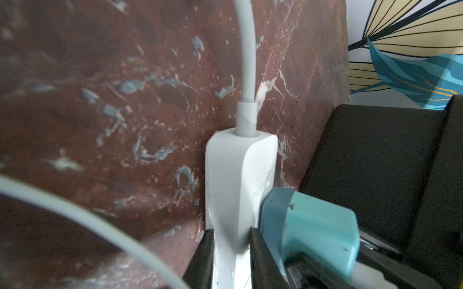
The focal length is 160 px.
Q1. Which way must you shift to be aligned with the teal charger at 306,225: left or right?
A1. Right.

